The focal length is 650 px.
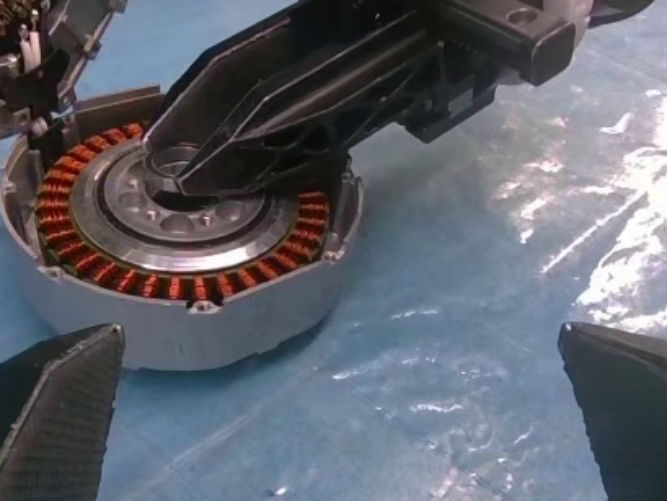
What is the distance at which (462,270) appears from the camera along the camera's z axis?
197 mm

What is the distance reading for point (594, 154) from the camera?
26.2cm

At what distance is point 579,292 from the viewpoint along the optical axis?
7.82 inches

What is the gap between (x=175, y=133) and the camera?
0.17 metres

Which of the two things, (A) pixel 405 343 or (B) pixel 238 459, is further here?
(A) pixel 405 343

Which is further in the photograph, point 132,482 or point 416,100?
point 416,100

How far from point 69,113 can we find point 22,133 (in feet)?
0.06

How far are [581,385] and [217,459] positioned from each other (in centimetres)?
8.1

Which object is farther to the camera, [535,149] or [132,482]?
[535,149]

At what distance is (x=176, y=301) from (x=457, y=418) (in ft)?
0.24

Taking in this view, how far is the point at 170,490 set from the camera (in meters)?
0.13

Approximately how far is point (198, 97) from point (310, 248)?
2.05 inches

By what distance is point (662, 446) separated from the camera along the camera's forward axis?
0.08m

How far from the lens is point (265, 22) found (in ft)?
0.59

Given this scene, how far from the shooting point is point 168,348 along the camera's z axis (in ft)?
0.46

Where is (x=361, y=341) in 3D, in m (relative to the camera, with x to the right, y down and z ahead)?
(0.007, 0.025, 0.173)

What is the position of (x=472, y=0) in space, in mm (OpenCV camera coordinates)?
(32, -58, 155)

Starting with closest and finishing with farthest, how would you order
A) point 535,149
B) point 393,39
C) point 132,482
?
point 132,482, point 393,39, point 535,149

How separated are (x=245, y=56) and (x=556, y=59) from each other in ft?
0.26

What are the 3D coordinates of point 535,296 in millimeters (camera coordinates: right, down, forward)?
(59, 14, 193)

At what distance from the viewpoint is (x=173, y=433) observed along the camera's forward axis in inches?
5.65

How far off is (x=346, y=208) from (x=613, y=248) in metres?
0.10

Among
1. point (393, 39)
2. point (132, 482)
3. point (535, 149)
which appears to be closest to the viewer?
point (132, 482)
